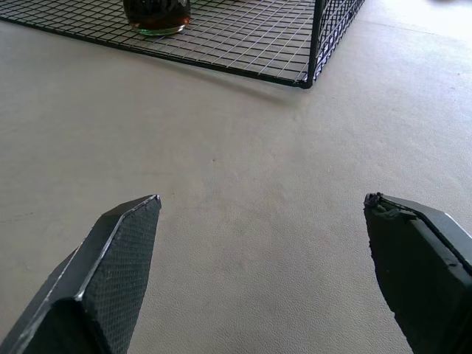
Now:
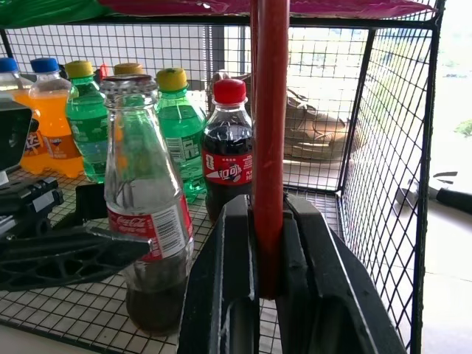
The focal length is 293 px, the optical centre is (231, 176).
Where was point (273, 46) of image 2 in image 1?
moved
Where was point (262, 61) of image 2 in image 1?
moved
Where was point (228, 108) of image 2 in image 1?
out of view
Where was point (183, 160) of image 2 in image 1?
out of view
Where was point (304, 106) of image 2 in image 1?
out of view
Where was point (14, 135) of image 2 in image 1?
out of view
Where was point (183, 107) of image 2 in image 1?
out of view
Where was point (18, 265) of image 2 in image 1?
out of view
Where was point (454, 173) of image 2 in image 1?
out of view
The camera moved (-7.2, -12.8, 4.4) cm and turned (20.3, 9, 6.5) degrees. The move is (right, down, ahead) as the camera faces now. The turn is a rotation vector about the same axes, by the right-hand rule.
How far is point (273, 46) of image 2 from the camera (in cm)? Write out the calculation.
In image 1: it moved, so can't triangulate
Depth ≈ 6.1 cm
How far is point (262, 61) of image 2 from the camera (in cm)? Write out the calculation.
In image 1: it moved, so can't triangulate
Depth ≈ 6.2 cm
